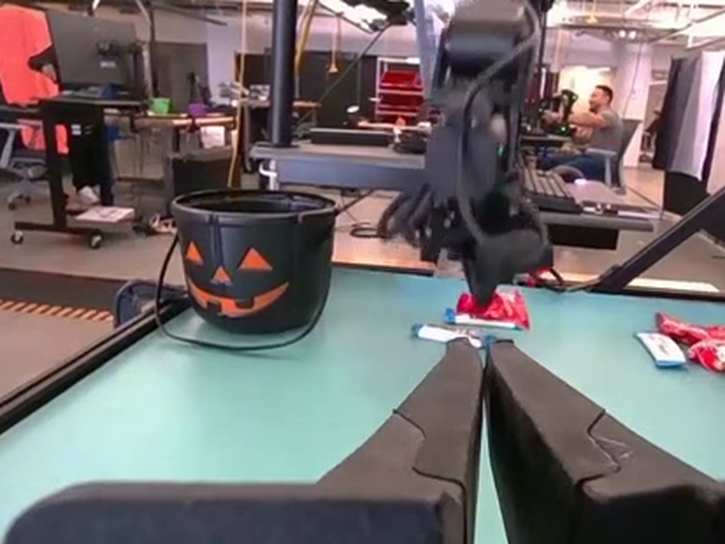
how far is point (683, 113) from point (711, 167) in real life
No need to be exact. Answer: approx. 49 centimetres
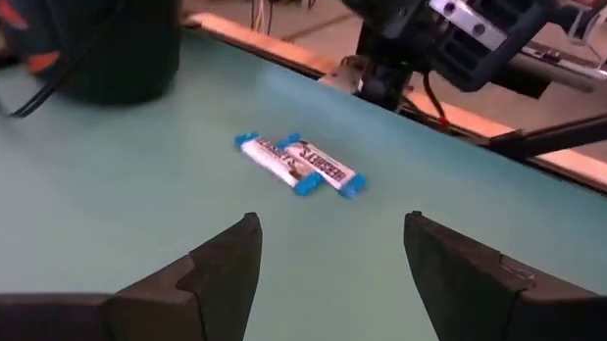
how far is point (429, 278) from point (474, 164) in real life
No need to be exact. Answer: approx. 31 centimetres
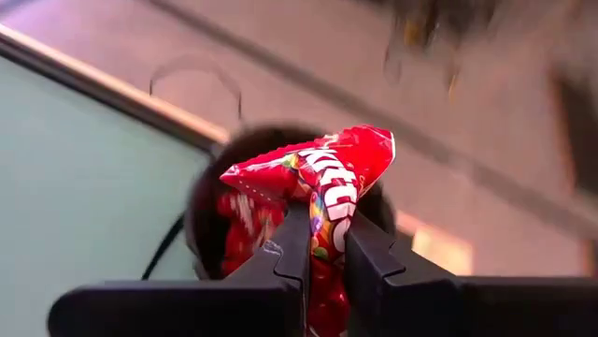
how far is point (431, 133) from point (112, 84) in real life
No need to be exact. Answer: approx. 150 centimetres
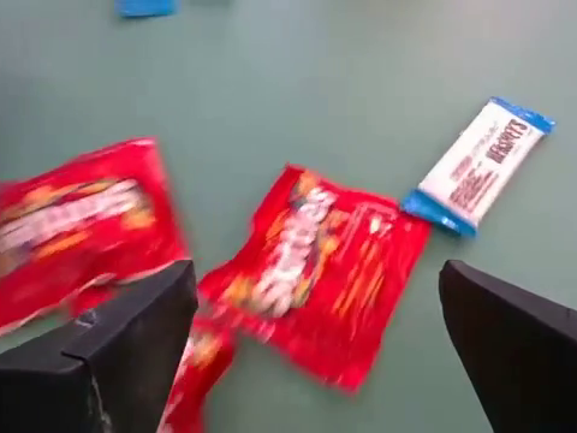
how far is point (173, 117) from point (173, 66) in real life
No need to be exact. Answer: approx. 4 centimetres
